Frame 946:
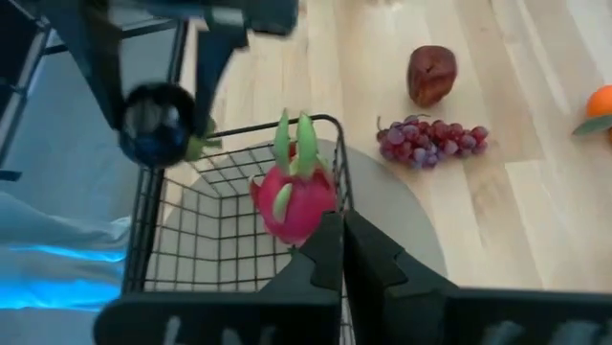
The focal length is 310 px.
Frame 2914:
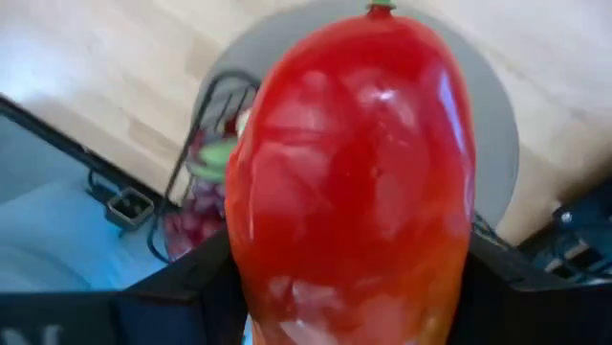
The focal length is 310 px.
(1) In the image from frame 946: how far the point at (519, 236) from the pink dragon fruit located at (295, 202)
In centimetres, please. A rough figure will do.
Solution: 26
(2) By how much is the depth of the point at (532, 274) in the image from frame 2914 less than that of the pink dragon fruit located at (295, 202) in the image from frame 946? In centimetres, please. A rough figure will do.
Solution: 25
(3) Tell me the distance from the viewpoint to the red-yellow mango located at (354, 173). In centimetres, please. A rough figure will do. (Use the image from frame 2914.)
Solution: 7
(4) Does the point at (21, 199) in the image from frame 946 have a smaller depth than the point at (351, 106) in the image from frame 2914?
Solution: No.
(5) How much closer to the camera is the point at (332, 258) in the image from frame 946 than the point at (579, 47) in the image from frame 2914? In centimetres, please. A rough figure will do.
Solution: 19
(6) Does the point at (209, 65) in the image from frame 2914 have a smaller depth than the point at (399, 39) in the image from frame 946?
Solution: Yes.
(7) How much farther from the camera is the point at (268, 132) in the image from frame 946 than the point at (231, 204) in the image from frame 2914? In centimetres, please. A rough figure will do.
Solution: 39
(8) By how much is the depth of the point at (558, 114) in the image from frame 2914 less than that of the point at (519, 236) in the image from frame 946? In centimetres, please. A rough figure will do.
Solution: 5
